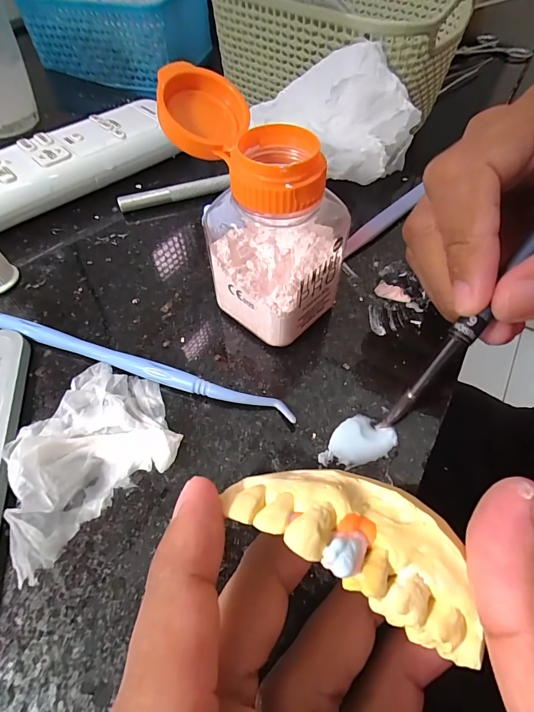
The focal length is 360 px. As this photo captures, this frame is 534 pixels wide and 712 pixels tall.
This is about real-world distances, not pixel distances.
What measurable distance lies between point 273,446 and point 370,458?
1.31 inches

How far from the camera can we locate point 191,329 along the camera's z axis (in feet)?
0.510

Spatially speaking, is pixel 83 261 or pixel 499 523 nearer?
pixel 499 523

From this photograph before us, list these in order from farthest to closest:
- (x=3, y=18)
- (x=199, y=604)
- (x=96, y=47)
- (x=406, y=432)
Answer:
(x=96, y=47), (x=3, y=18), (x=406, y=432), (x=199, y=604)

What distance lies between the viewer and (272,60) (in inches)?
9.57

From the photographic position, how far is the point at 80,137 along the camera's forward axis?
0.203 metres

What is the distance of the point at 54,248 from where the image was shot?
185mm

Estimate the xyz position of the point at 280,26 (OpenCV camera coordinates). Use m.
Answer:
(0.008, -0.205, 0.224)

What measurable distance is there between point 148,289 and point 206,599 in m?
0.135

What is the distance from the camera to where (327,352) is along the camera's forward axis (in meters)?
0.149

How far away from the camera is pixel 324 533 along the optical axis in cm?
7.3

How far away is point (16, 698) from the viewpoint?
0.091 meters

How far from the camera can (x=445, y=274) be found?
0.124 meters

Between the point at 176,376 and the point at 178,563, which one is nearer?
the point at 178,563

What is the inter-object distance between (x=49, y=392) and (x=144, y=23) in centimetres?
31.5

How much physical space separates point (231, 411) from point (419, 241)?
9.2cm

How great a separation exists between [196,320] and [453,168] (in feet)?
0.355

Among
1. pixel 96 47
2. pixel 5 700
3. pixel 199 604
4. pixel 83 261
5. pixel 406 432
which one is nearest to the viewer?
pixel 199 604

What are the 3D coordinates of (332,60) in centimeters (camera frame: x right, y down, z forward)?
(3.6, -16.2, 19.8)

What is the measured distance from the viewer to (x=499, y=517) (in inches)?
2.89

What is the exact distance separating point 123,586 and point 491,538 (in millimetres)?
96

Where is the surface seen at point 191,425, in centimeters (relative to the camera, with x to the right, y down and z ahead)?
(-2.7, 2.5, 13.1)

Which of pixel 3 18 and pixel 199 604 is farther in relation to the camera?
pixel 3 18
